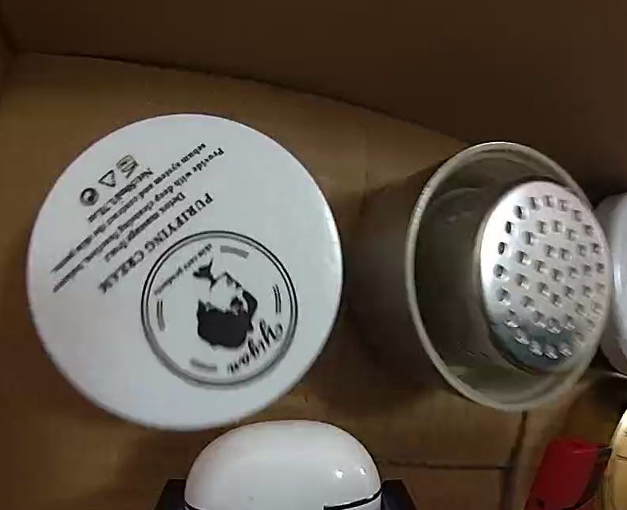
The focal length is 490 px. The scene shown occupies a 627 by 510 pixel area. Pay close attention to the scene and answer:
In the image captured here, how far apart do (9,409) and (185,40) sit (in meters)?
0.108

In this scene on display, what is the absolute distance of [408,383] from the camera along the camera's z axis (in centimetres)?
14.3

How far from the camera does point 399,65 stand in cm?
12.0

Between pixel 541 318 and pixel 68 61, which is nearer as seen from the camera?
pixel 541 318

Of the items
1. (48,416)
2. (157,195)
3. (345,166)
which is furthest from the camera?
(345,166)

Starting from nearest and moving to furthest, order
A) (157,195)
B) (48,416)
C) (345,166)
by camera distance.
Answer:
(157,195) → (48,416) → (345,166)

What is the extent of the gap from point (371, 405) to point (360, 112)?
0.286 feet

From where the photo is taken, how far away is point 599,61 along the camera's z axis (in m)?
0.098

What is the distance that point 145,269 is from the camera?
8.9 centimetres

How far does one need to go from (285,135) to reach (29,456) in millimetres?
114

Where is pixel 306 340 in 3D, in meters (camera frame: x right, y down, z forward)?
(-0.001, 0.017, 0.097)

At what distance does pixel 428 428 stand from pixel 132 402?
0.313ft

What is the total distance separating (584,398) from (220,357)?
142mm

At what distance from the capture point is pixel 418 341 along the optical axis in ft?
0.341

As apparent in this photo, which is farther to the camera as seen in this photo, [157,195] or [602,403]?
[602,403]

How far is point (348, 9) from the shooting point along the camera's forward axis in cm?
10.2

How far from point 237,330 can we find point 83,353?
0.099 feet

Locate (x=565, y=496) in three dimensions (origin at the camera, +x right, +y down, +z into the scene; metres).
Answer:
(0.066, 0.057, 0.102)

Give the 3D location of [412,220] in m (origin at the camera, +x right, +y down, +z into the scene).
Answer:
(0.021, -0.008, 0.104)

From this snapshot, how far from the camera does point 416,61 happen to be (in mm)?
117

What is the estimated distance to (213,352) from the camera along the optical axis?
9.1 centimetres

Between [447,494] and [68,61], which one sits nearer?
[68,61]

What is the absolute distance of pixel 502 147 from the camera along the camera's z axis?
0.359ft
